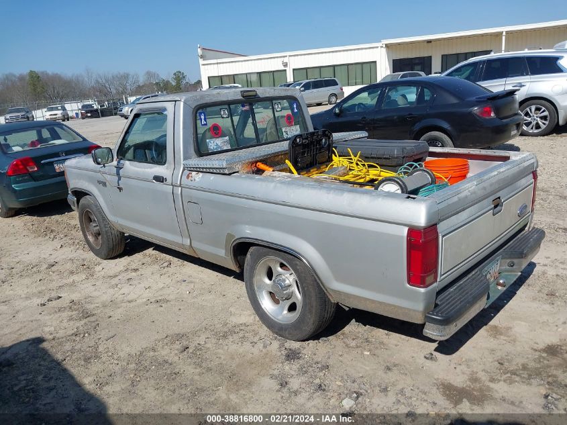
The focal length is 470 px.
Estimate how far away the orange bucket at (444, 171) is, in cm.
383.4
